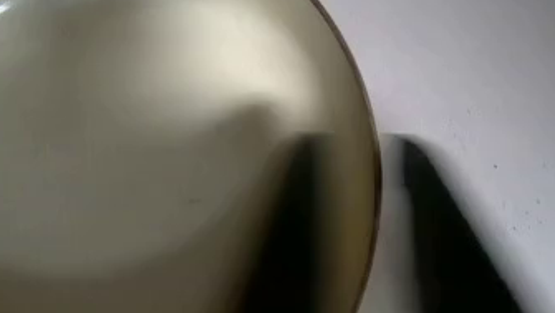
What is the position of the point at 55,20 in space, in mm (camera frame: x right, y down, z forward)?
(-60, -37, 152)

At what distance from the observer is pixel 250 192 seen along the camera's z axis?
150 millimetres

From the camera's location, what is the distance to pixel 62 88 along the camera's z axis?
0.502 feet

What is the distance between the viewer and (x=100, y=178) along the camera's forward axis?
0.504ft

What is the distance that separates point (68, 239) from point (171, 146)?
0.038m

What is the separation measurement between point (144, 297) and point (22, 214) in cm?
4.1

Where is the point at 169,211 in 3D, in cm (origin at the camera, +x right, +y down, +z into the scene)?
(-3.0, 1.5, 15.2)

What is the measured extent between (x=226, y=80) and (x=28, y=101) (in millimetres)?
55

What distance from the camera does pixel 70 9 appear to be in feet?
0.498

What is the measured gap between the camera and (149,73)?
5.96 inches

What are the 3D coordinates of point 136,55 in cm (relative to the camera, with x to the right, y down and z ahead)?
(-3.8, -2.8, 15.1)

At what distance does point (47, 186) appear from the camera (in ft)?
0.506

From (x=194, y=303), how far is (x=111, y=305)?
2.3 centimetres

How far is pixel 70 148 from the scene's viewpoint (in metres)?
0.154

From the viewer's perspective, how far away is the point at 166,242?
0.152m

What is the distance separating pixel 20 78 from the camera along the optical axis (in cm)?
15.3

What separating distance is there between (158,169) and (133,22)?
0.041 meters
